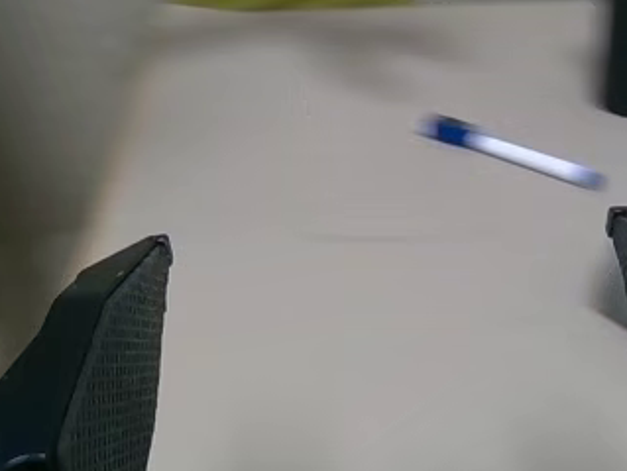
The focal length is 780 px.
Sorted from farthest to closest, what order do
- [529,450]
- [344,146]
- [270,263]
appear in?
[344,146]
[270,263]
[529,450]

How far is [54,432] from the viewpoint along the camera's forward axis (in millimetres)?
83

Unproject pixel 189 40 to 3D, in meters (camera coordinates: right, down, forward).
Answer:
(-0.096, -0.153, 0.602)

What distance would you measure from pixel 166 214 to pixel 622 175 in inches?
8.92

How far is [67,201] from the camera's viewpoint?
1144 mm

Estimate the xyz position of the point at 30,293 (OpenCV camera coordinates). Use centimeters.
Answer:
(-43.7, 8.9, 120.8)

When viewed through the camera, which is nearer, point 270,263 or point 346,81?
point 270,263

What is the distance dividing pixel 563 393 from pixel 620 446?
2.6 cm

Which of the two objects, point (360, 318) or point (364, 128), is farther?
point (364, 128)

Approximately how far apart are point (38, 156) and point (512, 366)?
3.185 feet

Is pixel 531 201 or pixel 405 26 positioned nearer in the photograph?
pixel 531 201

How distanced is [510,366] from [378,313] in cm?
5.4

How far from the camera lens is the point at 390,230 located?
0.34 m

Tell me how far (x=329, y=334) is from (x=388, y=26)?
40.4 cm

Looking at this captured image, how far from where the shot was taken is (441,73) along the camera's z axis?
20.72 inches

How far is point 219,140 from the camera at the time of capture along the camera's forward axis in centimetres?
43.0

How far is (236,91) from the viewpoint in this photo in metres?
0.50

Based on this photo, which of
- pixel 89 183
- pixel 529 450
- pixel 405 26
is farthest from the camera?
pixel 89 183

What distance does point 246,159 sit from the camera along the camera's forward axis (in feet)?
1.33

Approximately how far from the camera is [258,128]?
1.455 ft

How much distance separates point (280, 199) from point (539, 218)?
0.397 ft

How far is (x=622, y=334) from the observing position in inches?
11.09

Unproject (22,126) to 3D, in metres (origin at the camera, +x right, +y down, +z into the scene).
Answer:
(-0.406, -0.153, 1.084)
